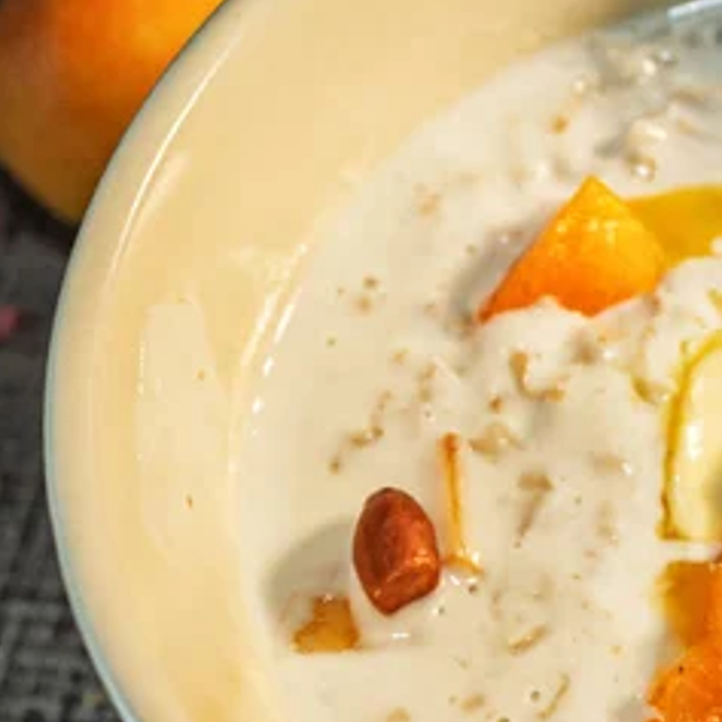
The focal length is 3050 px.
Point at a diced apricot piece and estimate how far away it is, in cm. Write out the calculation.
Position in the image: (583, 257)
Edges: (479, 306), (647, 226)
Span in the image = √((647 - 479)² + (306 - 226)²) = 186 px
Real span ≈ 2.0 cm
Depth = focal length × real span / span in the image = 3050 × 2.0 / 186 = 32.8 cm
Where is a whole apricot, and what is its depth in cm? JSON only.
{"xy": [111, 19], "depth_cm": 35.4}
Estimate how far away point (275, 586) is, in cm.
31.5
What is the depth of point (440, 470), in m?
0.320
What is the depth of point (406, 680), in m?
0.307
